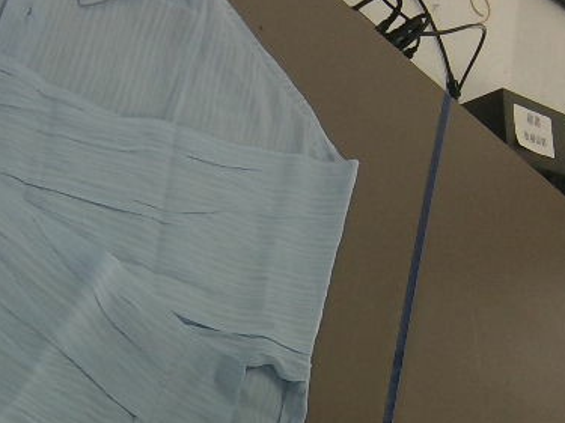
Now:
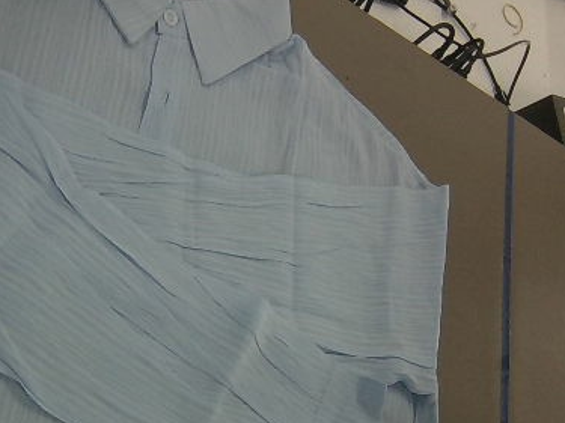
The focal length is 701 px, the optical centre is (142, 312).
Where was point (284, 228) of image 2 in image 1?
[155, 178]
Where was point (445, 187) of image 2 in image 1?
[353, 162]
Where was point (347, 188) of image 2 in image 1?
[239, 146]
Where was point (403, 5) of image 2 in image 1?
out of view
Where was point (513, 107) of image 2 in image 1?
[462, 99]
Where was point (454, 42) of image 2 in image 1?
[401, 15]
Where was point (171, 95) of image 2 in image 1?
[36, 10]
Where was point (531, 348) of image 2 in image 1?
[430, 347]
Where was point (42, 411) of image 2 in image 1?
out of view
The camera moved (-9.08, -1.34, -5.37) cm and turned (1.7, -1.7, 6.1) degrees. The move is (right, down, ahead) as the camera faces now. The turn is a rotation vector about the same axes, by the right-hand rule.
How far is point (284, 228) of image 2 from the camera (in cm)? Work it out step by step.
Match in image 1: (155, 178)
Lens distortion: small
Corrected for the turn = (155, 178) rotated by (-1.7, 1.7, -6.1) degrees = (163, 198)
Shift in x = 163 - 284 = -121 px
Pixels from centre = 163 - 142 = 21 px
Depth = (focal length * move right - pixels from centre * move ahead) / shift = (701 * (-9.08) - 21 * (-5.37)) / (-121) = (-6365.08 - (-112.77)) / (-121) = -6252.31 / (-121) = 51.7 cm
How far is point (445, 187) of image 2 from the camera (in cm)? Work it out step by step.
Match in image 1: (353, 162)
Lens distortion: small
Corrected for the turn = (353, 162) rotated by (-1.7, 1.7, -6.1) degrees = (358, 160)
Shift in x = 358 - 445 = -87 px
Pixels from centre = 358 - 142 = 216 px
Depth = (focal length * move right - pixels from centre * move ahead) / shift = (701 * (-9.08) - 216 * (-5.37)) / (-87) = (-6365.08 - (-1159.92)) / (-87) = -5205.16 / (-87) = 59.8 cm
